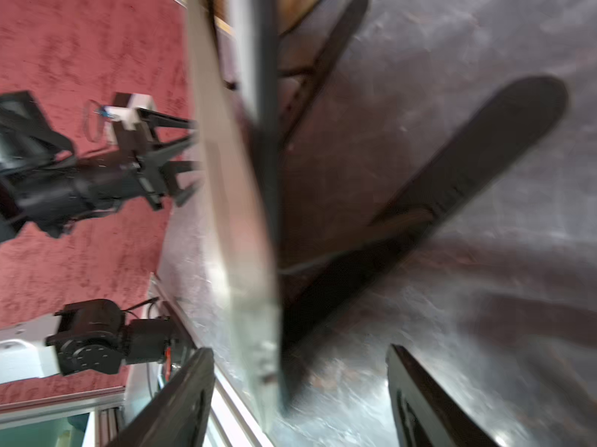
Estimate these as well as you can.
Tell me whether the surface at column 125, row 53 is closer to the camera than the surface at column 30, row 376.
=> Nope.
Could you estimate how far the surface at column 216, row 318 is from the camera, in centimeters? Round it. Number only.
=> 32
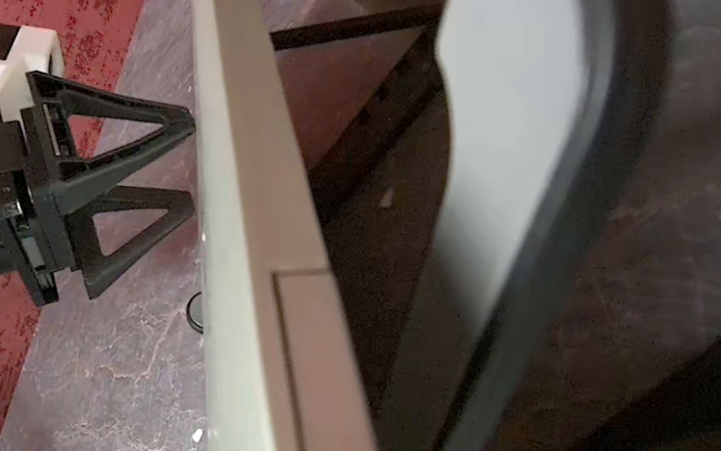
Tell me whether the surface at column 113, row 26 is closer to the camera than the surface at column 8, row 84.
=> Nope.
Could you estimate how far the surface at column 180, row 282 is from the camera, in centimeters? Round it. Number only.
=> 40
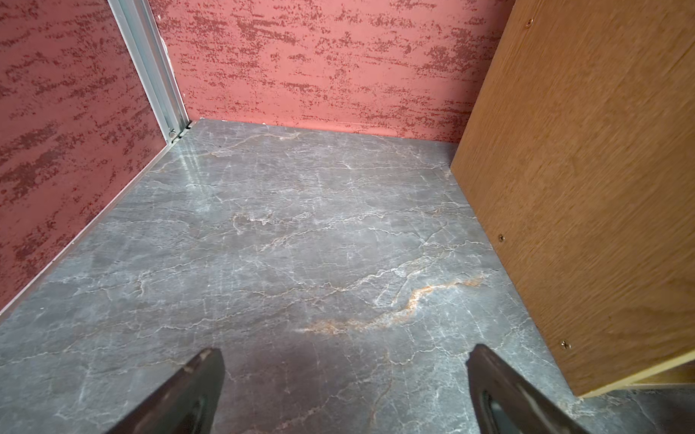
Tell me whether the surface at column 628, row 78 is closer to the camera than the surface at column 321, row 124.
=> Yep.
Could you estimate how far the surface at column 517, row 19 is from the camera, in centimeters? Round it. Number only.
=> 24
